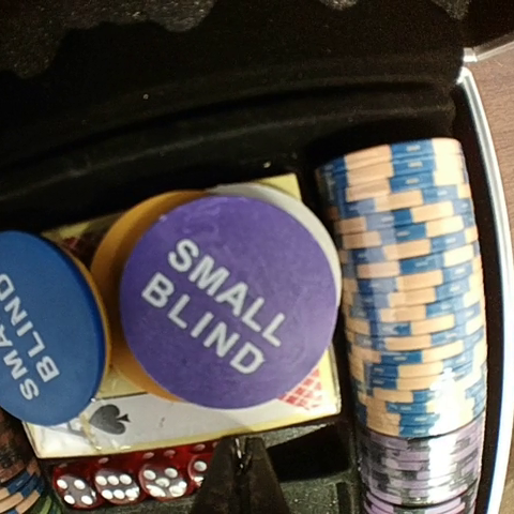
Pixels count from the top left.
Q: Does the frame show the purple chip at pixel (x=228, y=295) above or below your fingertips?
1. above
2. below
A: 1.
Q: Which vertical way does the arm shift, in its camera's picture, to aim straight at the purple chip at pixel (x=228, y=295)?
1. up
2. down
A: 1.
